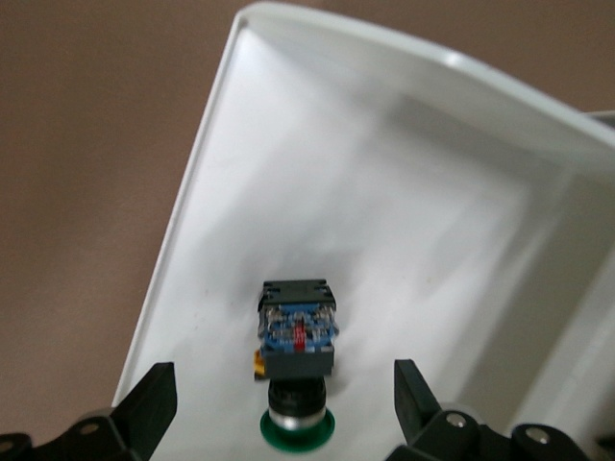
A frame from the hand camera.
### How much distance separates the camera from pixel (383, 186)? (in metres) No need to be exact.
0.21m

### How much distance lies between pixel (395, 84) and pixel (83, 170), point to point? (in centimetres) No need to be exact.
19cm

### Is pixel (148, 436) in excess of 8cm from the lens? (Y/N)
Y

